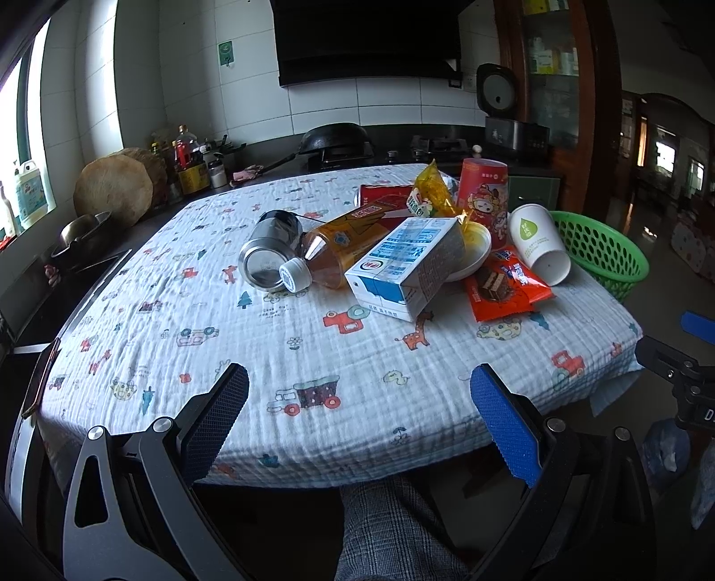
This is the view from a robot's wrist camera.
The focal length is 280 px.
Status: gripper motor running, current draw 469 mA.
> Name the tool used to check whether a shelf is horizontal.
A spirit level
> Depth-wise, which is further back, the wok at pixel <336, 136> or the patterned tablecloth at pixel <312, 349>? Tell me briefly.
Looks like the wok.
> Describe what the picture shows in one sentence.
A gripper with two blue-padded fingers faces a cloth-covered table holding a can, a bottle, a carton, cups, snack packets and a green basket.
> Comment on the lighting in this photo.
Daylight comes in from a window on the left, while the right side and the foreground are quite dark.
> depth of the white paper cup at pixel <537, 242>
Give it in inches. No need to be exact. Tell me briefly.
10 in from the camera.
> Need depth of the yellow bag at pixel <431, 192> from the camera. Give it in inches. No need to be exact. Tell me briefly.
I'd say 12 in.
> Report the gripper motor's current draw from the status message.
The gripper motor is drawing 469 mA.
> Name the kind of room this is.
It is a kitchen with a stove and white tiled walls.
> Can you tell me whether the red tub at pixel <485, 197> or point <307, 365> is closer to the camera? Tell me briefly.
Going with point <307, 365>.
